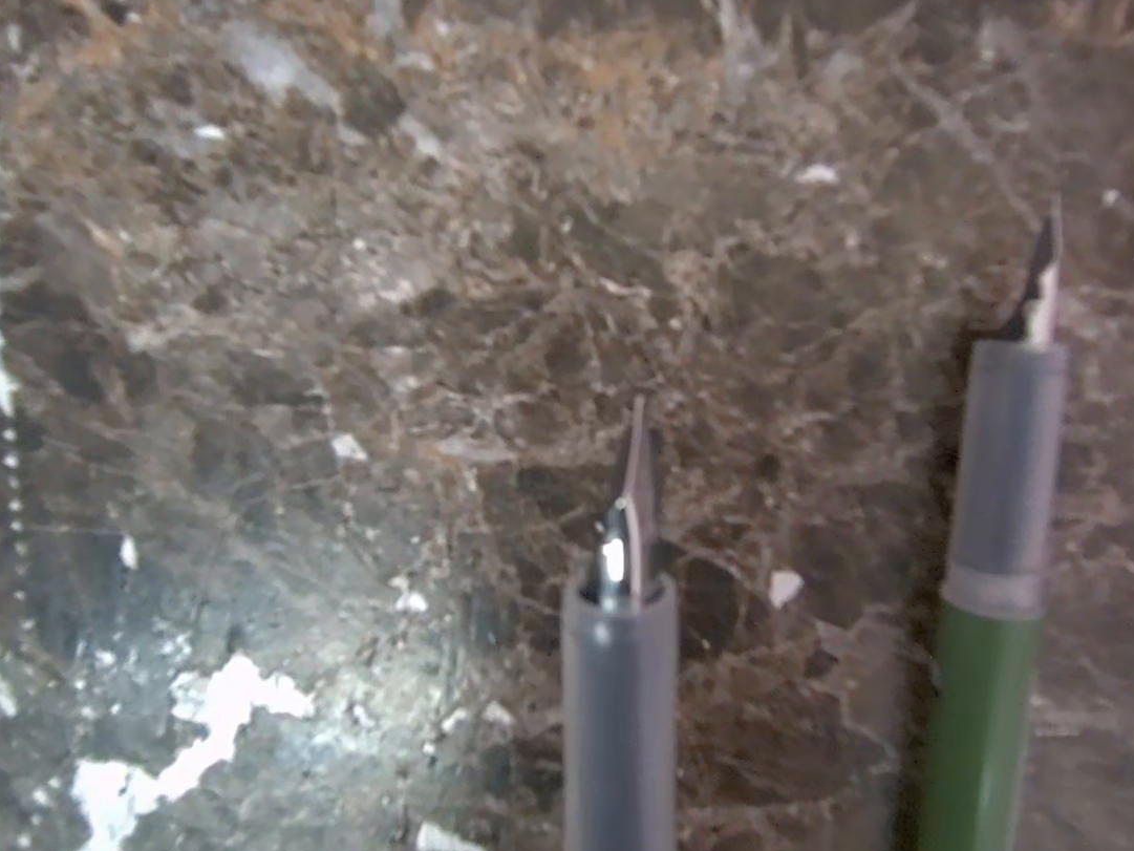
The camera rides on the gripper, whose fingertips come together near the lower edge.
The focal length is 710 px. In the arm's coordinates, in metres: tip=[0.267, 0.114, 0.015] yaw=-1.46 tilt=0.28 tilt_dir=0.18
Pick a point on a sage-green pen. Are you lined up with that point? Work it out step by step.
Sage-green pen: pixel (993, 587)
Going straight down, the gripper lands at: (616, 804)
Offset right in the image ≈ 0.046 m
Offset up in the image ≈ 0.035 m
Image right, in the arm's axes = (cos(yaw), sin(yaw)) = (cos(-1.46), sin(-1.46)) = (0.111, -0.994)
Image up, in the arm's axes = (-sin(yaw), cos(yaw)) = (0.994, 0.111)
Move = offset right · image right + offset up · image up = 0.046 · (0.111, -0.994) + 0.035 · (0.994, 0.111) = (0.040, -0.042) m
Target = tip + move = (0.267, 0.114) + (0.040, -0.042) = (0.307, 0.072) m
Length of the move = √(0.040² + (-0.042)²) = 0.058 m
Lined up (within 0.02 m)? 0.058 ≥ 0.02, so no
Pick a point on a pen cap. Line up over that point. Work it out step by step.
Pen cap: pixel (1014, 403)
Going straight down, the gripper lands at: (616, 804)
Offset right in the image ≈ 0.047 m
Offset up in the image ≈ 0.056 m
Image right, in the arm's axes = (cos(yaw), sin(yaw)) = (cos(-1.46), sin(-1.46)) = (0.111, -0.994)
Image up, in the arm's axes = (-sin(yaw), cos(yaw)) = (0.994, 0.111)
Move = offset right · image right + offset up · image up = 0.047 · (0.111, -0.994) + 0.056 · (0.994, 0.111) = (0.061, -0.041) m
Target = tip + move = (0.267, 0.114) + (0.061, -0.041) = (0.328, 0.073) m
Length of the move = √(0.061² + (-0.041)²) = 0.073 m
Lined up to begin with (within 0.02 m)? 0.073 ≥ 0.02, so no
